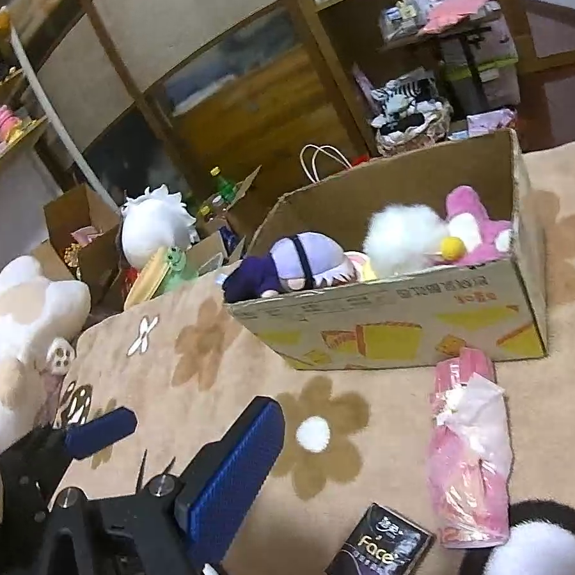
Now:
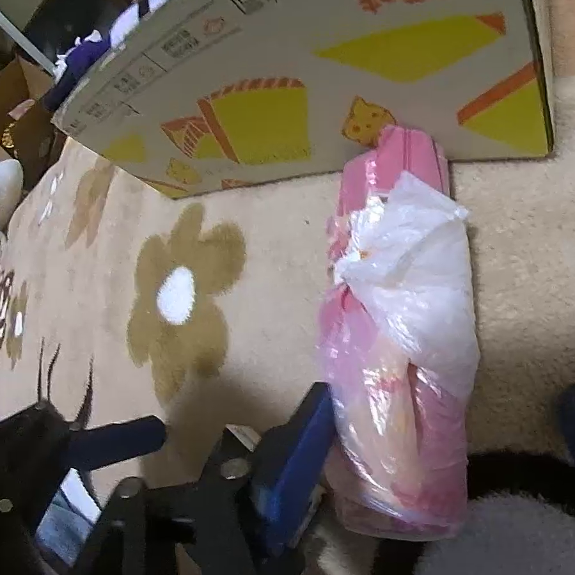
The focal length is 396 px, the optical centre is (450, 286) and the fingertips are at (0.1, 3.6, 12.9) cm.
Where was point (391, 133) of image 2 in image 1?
[465, 351]
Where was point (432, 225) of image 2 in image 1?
[488, 397]
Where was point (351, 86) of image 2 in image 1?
[446, 330]
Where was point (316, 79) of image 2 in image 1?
[429, 326]
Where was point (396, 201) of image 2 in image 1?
[470, 386]
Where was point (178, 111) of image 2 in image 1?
[339, 327]
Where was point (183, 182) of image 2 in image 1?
[314, 361]
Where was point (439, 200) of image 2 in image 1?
[490, 385]
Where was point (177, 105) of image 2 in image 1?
[340, 324]
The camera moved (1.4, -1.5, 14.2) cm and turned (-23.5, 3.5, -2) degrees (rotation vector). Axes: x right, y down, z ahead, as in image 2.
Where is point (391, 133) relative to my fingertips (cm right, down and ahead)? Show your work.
In image 1: (465, 351)
Lens distortion: too large to triangulate
Estimated depth ≈ 13.0 cm
Right of the camera ≈ -2.1 cm
Down from the camera ≈ -5.4 cm
Offset = (right, down, depth) - fingertips = (-2.1, -5.4, 13.0) - (0.1, 3.6, 12.9) = (-2.2, -9.0, 0.1) cm
Between the fingers? no
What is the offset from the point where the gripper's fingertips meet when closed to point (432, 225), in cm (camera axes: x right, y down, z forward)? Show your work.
In image 1: (488, 397)
Lens distortion: small
Corrected for the turn = (488, 397) rotated by (23.5, -3.5, 2) degrees = (462, 232)
Shift in x = 462 - 432 = 30 px
Pixels from centre = 462 - 450 = 12 px
Depth = (focal length × move right - pixels from centre × move ahead) / shift = (396 × 1.4 - 12 × 14.2) / 30 = (554.4 - 170.4) / 30 = 384 / 30 = 12.8 cm
Right of the camera = (x - centre x) × depth / focal length = (432 - 450) × 12.8 / 396 = -0.6 cm
Down from the camera = (y - centre y) × depth / focal length = (225 - 286) × 12.8 / 396 = -2.0 cm
Offset = (right, down, depth) - fingertips = (-0.6, -2.0, 12.8) - (0.1, 3.6, 12.9) = (-0.7, -5.6, -0.1) cm
Between the fingers? no
